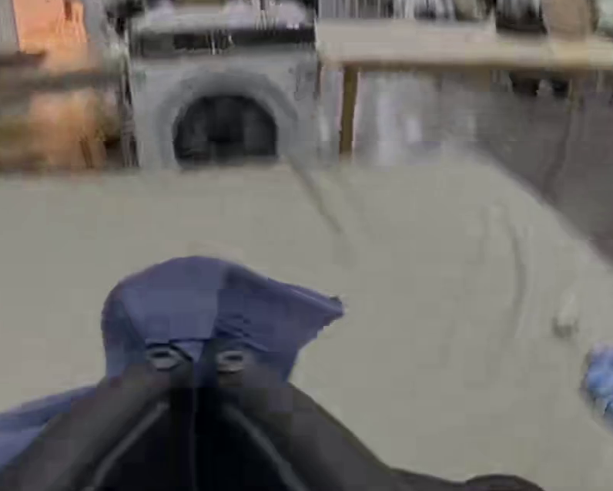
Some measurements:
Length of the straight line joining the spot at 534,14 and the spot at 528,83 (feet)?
6.6

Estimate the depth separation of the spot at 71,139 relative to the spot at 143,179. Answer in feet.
1.8

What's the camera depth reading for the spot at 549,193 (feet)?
7.0

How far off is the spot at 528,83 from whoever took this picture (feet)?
11.7

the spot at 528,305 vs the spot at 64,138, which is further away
spot at 64,138

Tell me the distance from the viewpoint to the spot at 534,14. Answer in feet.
5.9

